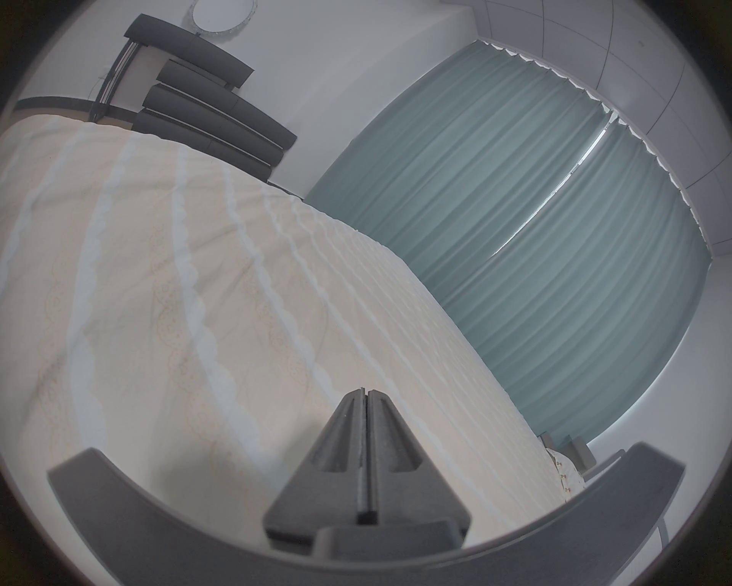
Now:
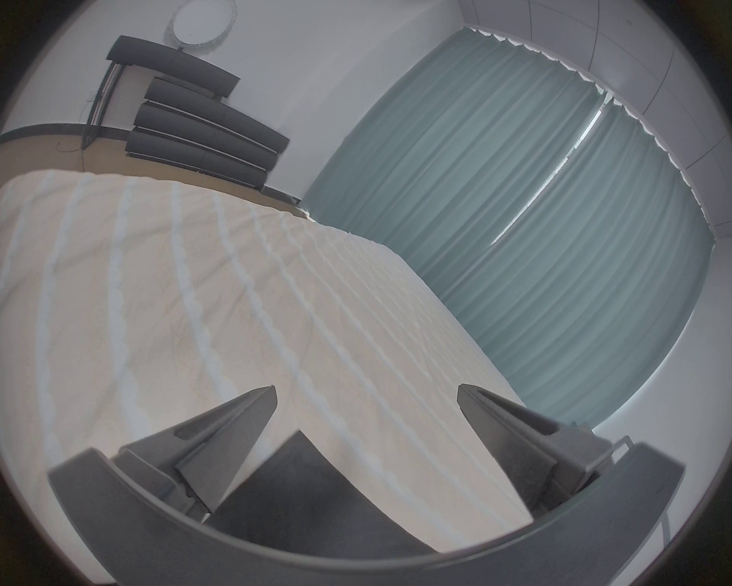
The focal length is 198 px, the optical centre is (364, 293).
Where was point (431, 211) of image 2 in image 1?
[434, 218]
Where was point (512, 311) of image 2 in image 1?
[512, 322]
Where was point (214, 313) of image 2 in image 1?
[213, 283]
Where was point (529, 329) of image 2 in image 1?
[528, 341]
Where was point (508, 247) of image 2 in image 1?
[510, 257]
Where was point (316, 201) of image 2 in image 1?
[319, 200]
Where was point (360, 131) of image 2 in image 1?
[368, 134]
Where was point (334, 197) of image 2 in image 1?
[337, 199]
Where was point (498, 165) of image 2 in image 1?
[504, 177]
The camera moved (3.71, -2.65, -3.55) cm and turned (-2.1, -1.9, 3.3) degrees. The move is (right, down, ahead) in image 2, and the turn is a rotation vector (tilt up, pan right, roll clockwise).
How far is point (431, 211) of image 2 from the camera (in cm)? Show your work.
In image 1: (434, 218)
Lens distortion: small
Corrected for the turn = (434, 218) rotated by (2.1, 1.9, -3.3) degrees = (438, 204)
Disparity in x = 438 − 431 = 7 px, too small to triangulate
Depth by eye ≈ 133.4 cm
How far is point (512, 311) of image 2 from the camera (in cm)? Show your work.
In image 1: (512, 322)
Lens distortion: too large to triangulate
Depth by eye ≈ 109.9 cm
